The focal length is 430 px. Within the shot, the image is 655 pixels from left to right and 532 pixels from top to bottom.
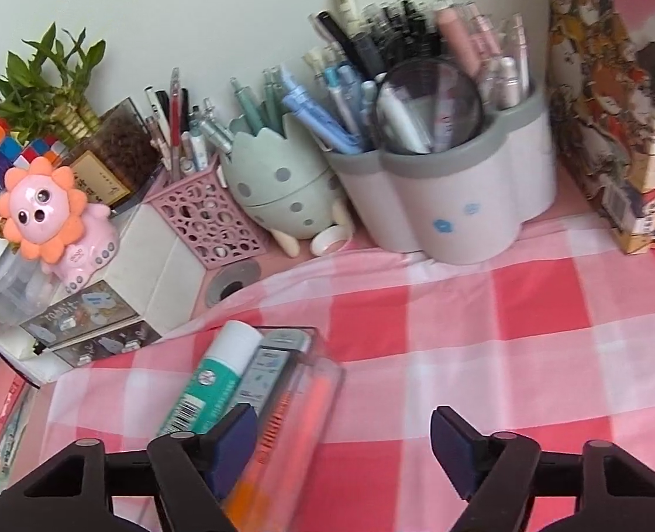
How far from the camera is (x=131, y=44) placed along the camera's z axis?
0.315 metres

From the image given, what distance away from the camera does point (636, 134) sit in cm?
18.6

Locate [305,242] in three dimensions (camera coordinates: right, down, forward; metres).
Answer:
(-0.018, -0.020, 0.368)

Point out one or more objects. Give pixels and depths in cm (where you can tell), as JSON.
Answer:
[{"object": "white-grey pen holder", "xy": [456, 208], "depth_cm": 24.1}, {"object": "glue stick", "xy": [216, 380], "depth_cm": 22.6}, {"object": "egg-shaped holder", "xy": [283, 182], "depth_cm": 30.3}, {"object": "pink mesh cup", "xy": [207, 224]}]

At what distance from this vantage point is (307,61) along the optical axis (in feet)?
0.913

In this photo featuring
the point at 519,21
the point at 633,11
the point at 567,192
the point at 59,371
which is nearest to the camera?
the point at 633,11

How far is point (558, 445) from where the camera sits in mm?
175

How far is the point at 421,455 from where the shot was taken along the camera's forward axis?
0.670ft

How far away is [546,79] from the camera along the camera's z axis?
1.008 ft

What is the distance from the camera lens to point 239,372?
0.234 m

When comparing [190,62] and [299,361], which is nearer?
[299,361]

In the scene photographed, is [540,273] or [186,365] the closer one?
[540,273]

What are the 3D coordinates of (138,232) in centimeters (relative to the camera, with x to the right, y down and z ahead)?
(-15.5, -3.0, 33.6)

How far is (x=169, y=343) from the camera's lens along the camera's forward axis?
1.067 feet

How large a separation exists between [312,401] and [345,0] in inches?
10.67

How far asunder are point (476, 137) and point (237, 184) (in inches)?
6.88

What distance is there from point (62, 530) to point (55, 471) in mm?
25

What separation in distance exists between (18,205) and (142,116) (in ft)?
0.491
